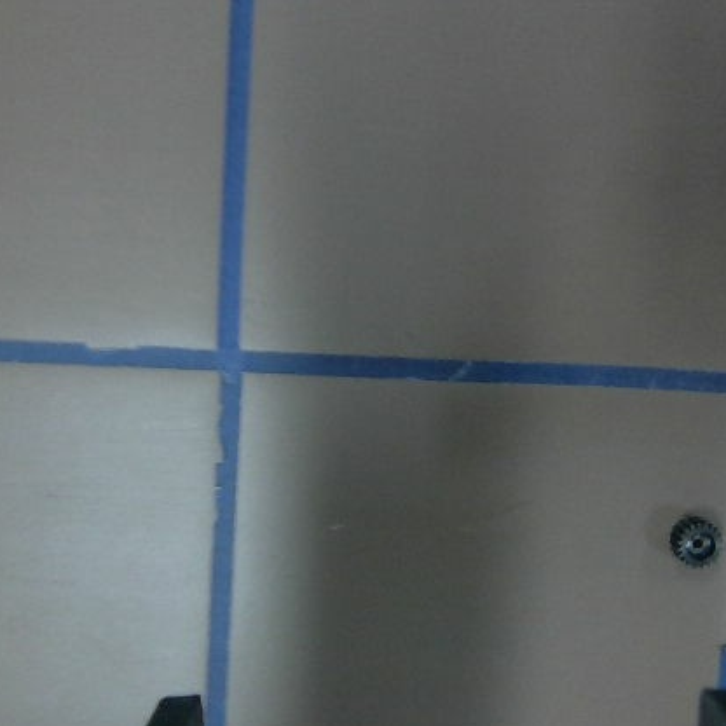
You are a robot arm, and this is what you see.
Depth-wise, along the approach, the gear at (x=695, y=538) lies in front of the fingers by 0.174 metres.
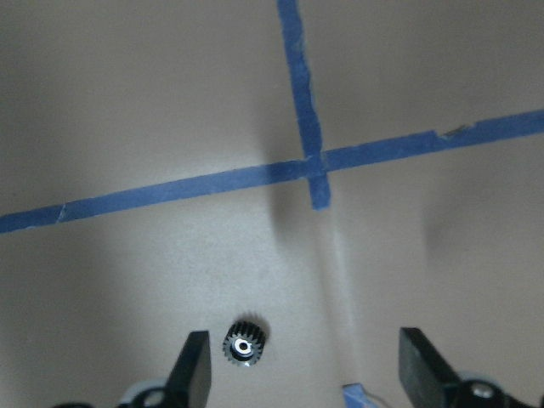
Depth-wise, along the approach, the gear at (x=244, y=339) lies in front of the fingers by 0.050 metres.
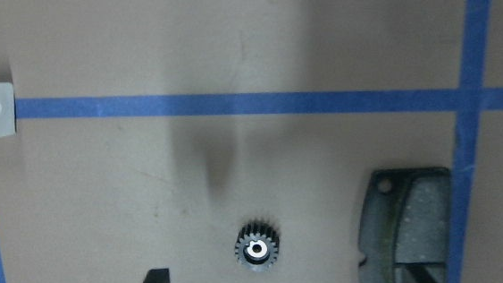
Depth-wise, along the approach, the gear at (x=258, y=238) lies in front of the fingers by 0.051 metres.
